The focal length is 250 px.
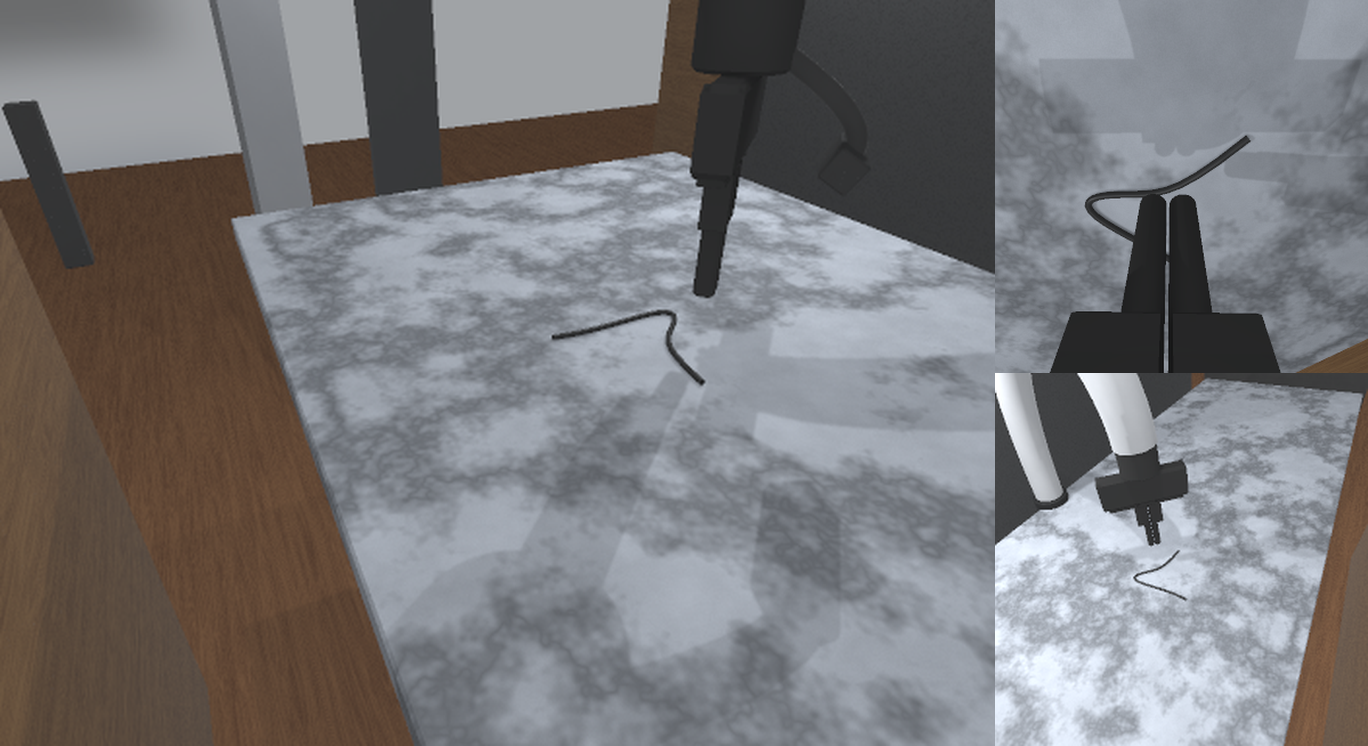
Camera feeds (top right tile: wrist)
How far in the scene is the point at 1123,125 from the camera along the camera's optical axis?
0.151 meters

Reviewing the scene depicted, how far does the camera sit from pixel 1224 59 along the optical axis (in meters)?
0.138

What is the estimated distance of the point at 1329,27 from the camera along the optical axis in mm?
135

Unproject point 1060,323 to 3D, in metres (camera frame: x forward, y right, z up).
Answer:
(0.244, -0.121, -0.135)

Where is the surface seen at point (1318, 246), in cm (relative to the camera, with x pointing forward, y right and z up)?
(21.7, 11.3, -5.0)

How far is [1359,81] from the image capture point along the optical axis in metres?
0.151

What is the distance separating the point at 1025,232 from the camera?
0.185 metres

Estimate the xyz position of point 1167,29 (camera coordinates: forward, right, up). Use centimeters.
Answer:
(12.9, -0.8, 8.0)

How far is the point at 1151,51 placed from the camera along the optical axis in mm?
133

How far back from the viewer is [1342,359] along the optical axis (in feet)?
1.645

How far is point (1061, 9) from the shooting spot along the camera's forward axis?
0.120m

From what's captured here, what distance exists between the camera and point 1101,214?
18.3cm
